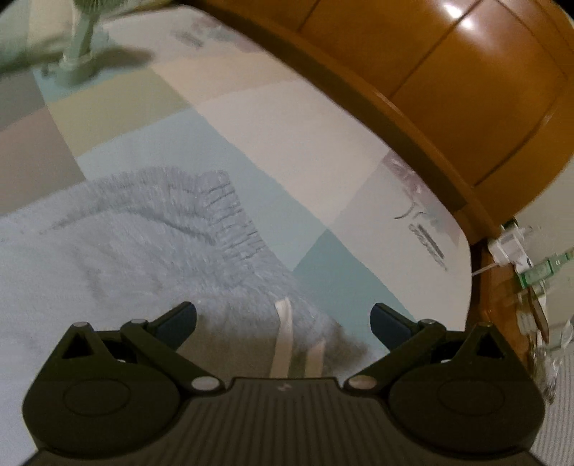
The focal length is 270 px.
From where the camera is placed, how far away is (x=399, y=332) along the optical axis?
0.340 ft

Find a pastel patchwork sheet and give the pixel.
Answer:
[250, 118]

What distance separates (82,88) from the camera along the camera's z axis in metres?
0.240

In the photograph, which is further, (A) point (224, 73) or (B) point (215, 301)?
(A) point (224, 73)

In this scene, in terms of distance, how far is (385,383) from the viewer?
2.36 inches

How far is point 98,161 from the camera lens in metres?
0.213

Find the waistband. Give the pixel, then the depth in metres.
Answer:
[229,218], 0.232 metres

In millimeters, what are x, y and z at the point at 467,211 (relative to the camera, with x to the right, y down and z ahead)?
(394, -63, 469)

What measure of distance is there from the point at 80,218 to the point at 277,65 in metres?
0.495

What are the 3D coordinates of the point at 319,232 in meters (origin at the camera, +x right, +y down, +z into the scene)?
(0.040, -0.009, 0.294)

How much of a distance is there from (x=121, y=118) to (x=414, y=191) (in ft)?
1.583

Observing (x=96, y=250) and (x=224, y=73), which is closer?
(x=96, y=250)

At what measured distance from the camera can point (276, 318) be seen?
209mm

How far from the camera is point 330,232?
0.301 m

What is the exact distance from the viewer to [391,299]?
0.963 feet

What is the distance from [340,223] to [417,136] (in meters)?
0.308

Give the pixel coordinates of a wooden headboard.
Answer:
(448,89)

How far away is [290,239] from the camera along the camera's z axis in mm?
272

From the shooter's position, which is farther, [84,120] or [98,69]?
[98,69]

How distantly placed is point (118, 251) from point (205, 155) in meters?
0.148
